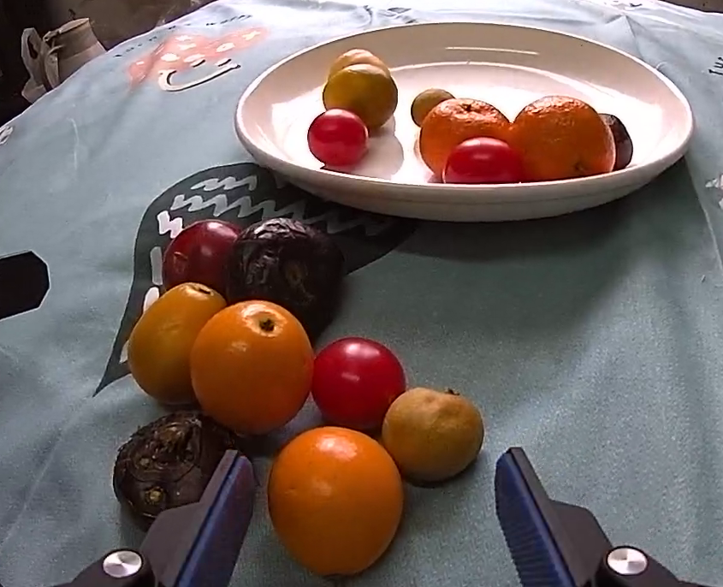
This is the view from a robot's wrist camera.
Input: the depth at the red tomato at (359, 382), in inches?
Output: 5.9in
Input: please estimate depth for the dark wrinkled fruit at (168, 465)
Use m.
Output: 0.136m
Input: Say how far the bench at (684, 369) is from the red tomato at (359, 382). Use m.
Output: 0.102m
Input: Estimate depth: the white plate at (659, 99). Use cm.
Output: 25.7cm
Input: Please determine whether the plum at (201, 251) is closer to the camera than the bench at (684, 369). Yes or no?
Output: no
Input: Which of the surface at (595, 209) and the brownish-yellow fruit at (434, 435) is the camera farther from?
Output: the surface at (595, 209)
